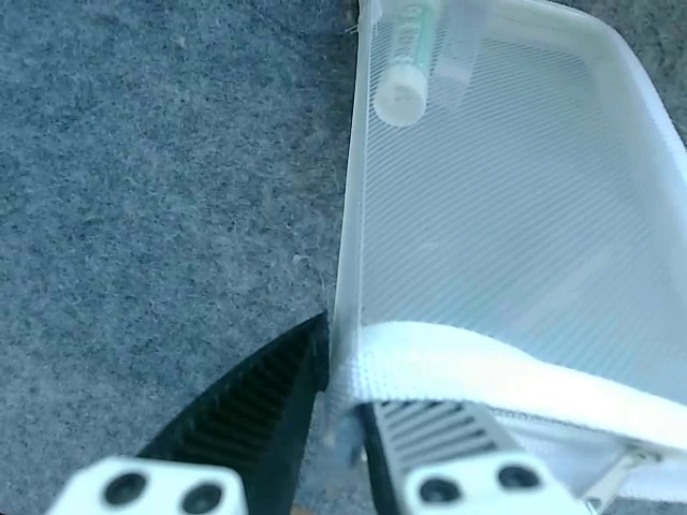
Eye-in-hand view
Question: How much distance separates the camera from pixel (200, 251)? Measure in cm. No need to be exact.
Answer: 25 centimeters.

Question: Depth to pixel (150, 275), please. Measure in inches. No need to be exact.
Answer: 10 inches.

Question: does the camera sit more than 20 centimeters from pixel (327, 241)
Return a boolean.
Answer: True

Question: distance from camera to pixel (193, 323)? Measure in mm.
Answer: 258 millimeters.

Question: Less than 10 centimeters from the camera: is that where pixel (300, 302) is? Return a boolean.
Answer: False

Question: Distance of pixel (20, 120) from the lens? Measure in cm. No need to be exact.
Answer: 24 centimeters.

